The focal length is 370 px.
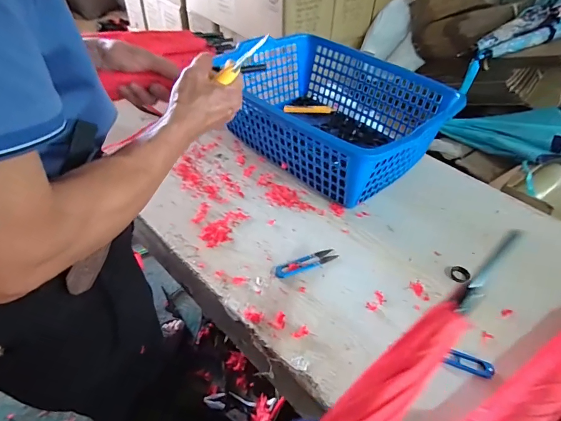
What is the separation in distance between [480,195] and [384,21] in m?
1.132

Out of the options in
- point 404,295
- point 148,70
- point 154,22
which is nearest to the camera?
point 148,70

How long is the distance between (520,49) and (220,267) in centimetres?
141.4

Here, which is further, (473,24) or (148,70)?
(473,24)

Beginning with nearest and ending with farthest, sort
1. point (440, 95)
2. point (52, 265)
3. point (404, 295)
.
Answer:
point (52, 265) → point (404, 295) → point (440, 95)

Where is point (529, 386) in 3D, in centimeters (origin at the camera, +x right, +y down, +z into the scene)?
(30.3, 21.4, 43.4)

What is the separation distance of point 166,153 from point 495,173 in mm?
1194

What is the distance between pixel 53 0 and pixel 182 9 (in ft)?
5.714

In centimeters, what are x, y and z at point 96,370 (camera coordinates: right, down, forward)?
(-24.2, 21.1, 48.3)

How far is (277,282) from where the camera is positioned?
58.3cm

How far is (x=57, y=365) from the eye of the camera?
441mm

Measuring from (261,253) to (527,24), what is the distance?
1.467 m

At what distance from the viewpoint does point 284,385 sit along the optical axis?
52.6 cm

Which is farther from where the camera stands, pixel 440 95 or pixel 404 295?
pixel 440 95

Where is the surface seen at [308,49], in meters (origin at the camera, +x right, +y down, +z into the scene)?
(0.070, -0.410, 0.933)

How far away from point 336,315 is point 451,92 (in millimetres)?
520

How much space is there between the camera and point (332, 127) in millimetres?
902

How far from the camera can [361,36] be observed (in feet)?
5.176

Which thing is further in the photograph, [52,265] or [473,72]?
[473,72]

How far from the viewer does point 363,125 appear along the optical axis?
901mm

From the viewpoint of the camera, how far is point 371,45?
1588 mm

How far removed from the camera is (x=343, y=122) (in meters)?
0.913

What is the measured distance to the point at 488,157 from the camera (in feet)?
4.228
